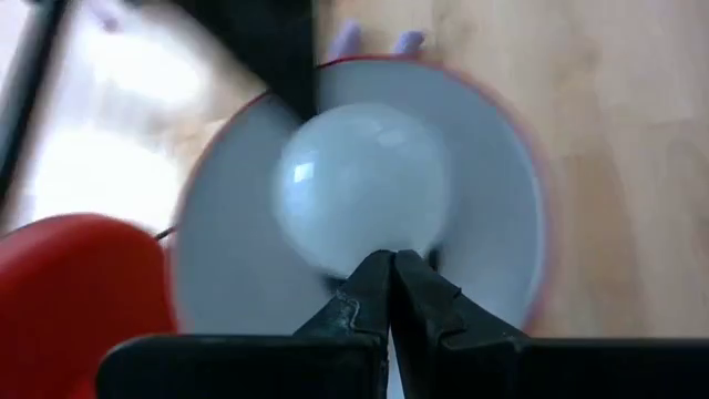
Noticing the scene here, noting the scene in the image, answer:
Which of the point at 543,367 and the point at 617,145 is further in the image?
the point at 617,145

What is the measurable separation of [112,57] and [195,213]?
44.1 centimetres

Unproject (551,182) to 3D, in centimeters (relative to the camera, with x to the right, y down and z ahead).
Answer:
(12.3, -1.3, 22.7)

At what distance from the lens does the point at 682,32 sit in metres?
0.227

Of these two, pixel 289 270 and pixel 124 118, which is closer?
pixel 289 270

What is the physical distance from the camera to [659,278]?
193mm

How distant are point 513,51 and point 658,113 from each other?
0.330 feet

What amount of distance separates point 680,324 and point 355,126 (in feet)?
0.655

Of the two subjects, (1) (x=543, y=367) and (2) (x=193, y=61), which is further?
(2) (x=193, y=61)

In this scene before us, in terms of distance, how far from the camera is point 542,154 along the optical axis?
23.4cm

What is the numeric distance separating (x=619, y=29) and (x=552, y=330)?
20.6 centimetres

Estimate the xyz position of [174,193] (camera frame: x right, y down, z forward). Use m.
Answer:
(-0.172, -0.009, 0.336)

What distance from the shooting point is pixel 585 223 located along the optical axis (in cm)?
21.3

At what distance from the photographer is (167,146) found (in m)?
0.361

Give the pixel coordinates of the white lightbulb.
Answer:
[360,182]

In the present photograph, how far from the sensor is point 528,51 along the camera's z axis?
25.9 centimetres

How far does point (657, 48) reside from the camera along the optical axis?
0.230 m

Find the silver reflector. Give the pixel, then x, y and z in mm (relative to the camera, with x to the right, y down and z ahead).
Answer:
[486,211], at (47, 3, 131)

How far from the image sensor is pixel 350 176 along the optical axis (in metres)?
0.122
